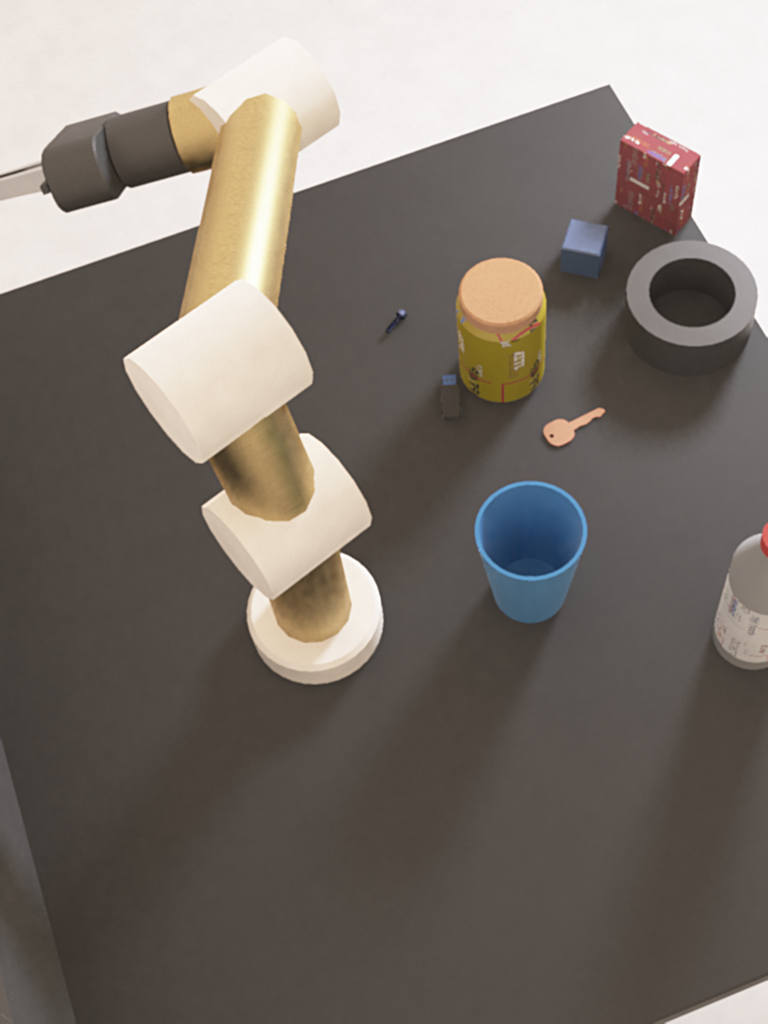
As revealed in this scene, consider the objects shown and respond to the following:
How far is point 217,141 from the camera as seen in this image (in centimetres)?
115.9

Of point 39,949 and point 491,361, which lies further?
point 491,361

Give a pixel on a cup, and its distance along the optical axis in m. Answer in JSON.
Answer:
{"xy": [530, 547], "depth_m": 1.252}

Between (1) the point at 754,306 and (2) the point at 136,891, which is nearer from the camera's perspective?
(2) the point at 136,891

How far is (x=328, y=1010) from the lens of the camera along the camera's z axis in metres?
1.108

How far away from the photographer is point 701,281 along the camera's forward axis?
1.371 metres

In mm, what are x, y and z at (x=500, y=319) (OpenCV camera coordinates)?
(96, -159, 1243)

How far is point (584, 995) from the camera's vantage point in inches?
43.28

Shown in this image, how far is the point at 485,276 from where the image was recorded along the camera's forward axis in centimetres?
126.5

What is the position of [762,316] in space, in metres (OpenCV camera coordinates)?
(0.578, -0.299, 2.296)

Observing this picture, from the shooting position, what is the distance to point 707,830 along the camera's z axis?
115.0cm

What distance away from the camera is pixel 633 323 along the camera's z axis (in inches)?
52.37

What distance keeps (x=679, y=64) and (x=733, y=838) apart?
174.5 centimetres

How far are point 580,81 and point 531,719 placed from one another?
5.353ft

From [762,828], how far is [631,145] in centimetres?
61.5

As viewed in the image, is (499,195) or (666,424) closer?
(666,424)

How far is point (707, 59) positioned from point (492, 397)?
1458mm

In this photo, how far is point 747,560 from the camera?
43.29 inches
